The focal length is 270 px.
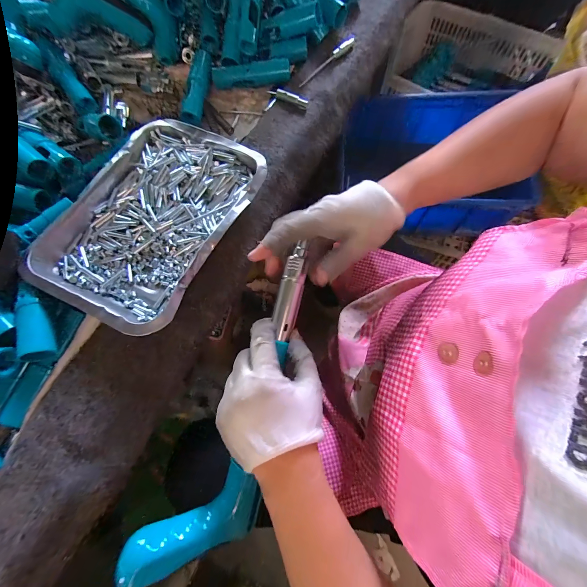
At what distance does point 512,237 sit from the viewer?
0.751ft

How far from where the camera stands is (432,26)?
1013mm

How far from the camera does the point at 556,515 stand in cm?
13.0

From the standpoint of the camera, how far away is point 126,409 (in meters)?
0.276

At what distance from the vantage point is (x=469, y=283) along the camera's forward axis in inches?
8.95

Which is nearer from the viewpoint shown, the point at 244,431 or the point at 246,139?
the point at 244,431

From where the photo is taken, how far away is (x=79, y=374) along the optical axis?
0.277 meters

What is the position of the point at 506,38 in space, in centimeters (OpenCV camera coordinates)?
(72.6, -86.9, 92.5)

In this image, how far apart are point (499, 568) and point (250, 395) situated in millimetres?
169

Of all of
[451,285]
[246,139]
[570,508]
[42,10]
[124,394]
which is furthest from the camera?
[42,10]

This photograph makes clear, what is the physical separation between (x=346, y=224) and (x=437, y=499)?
21.1 cm

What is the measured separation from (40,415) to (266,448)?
0.236 meters

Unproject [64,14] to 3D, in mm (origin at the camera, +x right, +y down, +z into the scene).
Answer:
(-369, -447, 436)

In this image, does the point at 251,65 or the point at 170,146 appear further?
the point at 251,65

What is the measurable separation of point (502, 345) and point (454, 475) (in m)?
0.087

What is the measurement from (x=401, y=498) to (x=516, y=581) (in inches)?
3.01

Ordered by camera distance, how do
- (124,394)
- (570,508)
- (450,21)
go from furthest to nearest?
(450,21) → (124,394) → (570,508)

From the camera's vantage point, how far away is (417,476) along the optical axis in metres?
0.192

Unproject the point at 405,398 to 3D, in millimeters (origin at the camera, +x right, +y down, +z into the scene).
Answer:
(92, 86, 223)

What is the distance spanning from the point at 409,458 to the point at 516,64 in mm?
1392

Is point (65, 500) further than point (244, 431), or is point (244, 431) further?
point (65, 500)

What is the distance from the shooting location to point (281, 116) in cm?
39.9

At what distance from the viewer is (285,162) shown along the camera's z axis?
373mm
